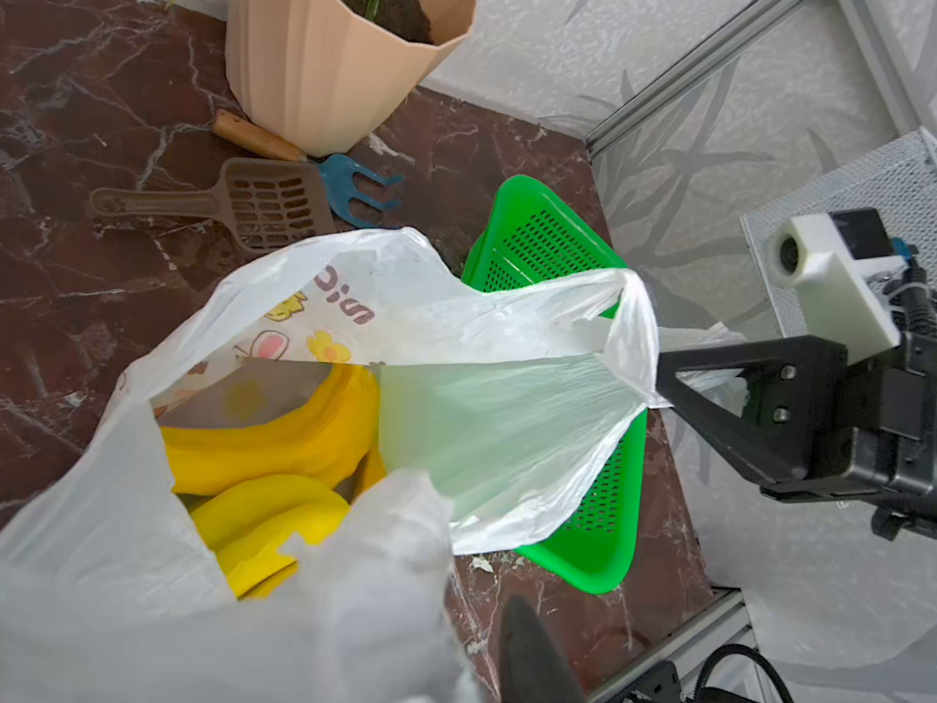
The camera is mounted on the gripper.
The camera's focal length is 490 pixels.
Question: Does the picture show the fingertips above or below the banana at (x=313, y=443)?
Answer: below

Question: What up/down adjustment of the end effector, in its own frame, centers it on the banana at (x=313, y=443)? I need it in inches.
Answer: 6 down

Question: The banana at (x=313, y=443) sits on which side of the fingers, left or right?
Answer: left

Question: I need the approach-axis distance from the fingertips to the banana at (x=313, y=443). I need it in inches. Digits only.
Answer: 10

